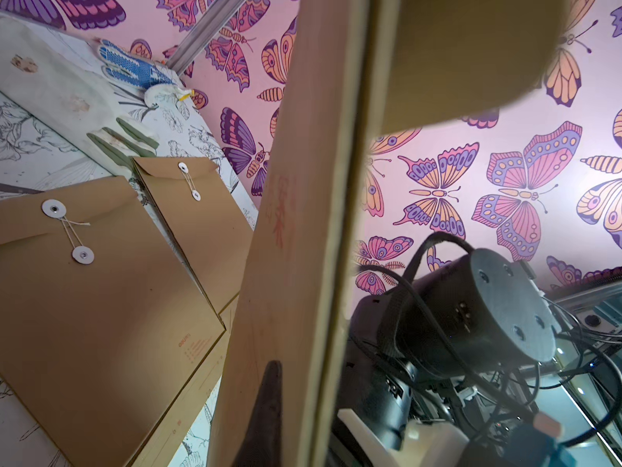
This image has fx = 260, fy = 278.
I need to know which of the spot at pixel 584,222 and the spot at pixel 9,25 is farther from the camera.
a: the spot at pixel 584,222
b: the spot at pixel 9,25
a
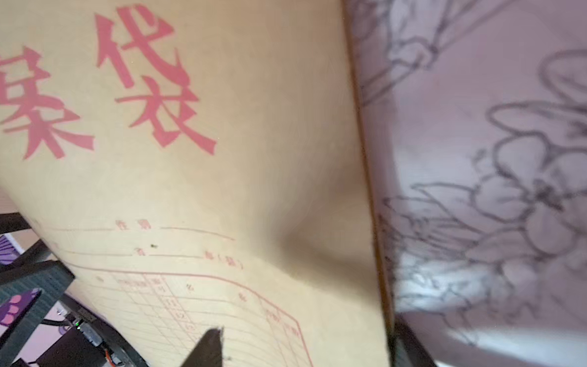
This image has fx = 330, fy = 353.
I need to know which of the spot at pixel 136,273 and the spot at pixel 334,159 is farther from the camera.
a: the spot at pixel 334,159
b: the spot at pixel 136,273
b
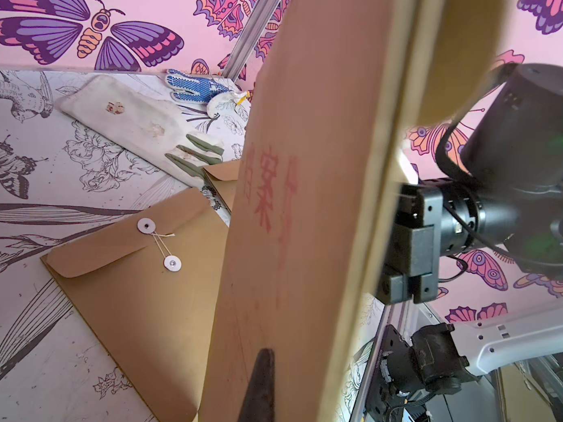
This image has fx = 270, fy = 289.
I need to know which of the spot at pixel 138,295 and the spot at pixel 59,387 is farther from the camera.
a: the spot at pixel 59,387
b: the spot at pixel 138,295
b
